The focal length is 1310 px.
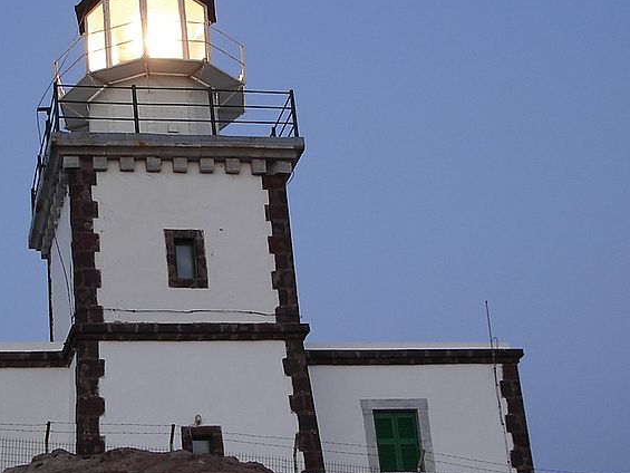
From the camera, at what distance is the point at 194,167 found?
2342 centimetres

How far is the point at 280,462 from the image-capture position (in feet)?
69.8

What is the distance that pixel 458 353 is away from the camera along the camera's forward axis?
23848 mm

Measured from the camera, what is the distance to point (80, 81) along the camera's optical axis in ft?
83.0

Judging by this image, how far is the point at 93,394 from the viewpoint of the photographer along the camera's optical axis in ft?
69.2

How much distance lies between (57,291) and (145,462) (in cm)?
1056

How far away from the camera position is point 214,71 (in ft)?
82.8

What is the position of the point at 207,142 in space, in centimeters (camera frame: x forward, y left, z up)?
(2342, 192, 169)

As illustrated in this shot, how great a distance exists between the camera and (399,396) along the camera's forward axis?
2346 centimetres

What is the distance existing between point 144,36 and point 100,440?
831cm

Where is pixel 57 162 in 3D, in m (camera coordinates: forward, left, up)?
(23.29, 4.63, 1.34)

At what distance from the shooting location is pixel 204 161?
23.5 m

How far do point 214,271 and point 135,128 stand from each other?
3213 mm

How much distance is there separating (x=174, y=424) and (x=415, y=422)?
182 inches

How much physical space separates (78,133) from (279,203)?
12.5ft

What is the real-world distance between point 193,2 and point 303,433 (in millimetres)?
9082

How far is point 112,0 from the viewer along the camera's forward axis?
25.4m

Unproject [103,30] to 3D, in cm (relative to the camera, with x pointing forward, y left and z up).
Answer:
(2529, 412, 400)
